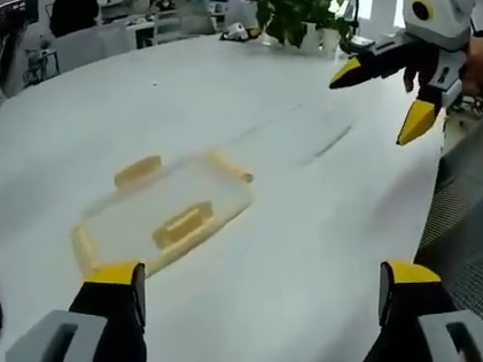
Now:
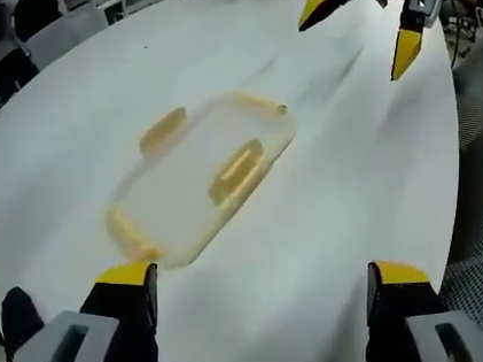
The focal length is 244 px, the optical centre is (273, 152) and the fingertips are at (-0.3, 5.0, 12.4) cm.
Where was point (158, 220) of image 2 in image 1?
[111, 247]
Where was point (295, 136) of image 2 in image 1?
[251, 203]
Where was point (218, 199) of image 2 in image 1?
[161, 245]
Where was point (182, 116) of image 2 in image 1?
[157, 163]
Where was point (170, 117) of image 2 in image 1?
[145, 162]
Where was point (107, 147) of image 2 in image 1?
[91, 170]
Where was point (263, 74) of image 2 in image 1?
[245, 137]
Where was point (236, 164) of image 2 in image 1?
[183, 220]
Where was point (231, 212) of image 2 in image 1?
[170, 259]
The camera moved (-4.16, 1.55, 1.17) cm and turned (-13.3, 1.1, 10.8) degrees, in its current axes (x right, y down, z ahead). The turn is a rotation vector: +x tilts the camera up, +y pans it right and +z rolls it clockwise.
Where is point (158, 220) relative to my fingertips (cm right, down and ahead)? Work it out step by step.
Same point in image 1: (111, 247)
Lens distortion: too large to triangulate
Depth ≈ 18.0 cm
Right of the camera ≈ -9.6 cm
Down from the camera ≈ 5.6 cm
From the fingertips = (right, down, depth) - fingertips = (-9.6, 5.6, 18.0) - (-0.3, 5.0, 12.4) = (-9.3, 0.6, 5.6) cm
Is that point where the fingertips would close? no
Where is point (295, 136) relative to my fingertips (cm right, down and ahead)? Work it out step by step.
Same point in image 1: (251, 203)
Lens distortion: small
With the camera's turn undone = (251, 203) rotated by (13.3, -1.1, -10.8) degrees = (251, 150)
Parallax in x = 251 - 295 = -44 px
Pixels from centre = 251 - 273 = -22 px
Depth = (focal length · move right - pixels from centre · move ahead) / parallax = (244 · (-4.16) - (-22) · 1.17) / (-44) = (-1015.04 - (-25.74)) / (-44) = -989.3 / (-44) = 22.5 cm
Right of the camera = (x - centre x) · depth / focal length = (295 - 273) · 22.5 / 244 = 2.0 cm
Down from the camera = (y - centre y) · depth / focal length = (136 - 152) · 22.5 / 244 = -1.5 cm
From the fingertips = (right, down, depth) - fingertips = (2.0, -1.5, 22.5) - (-0.3, 5.0, 12.4) = (2.3, -6.5, 10.1) cm
Is that point where the fingertips would close? no
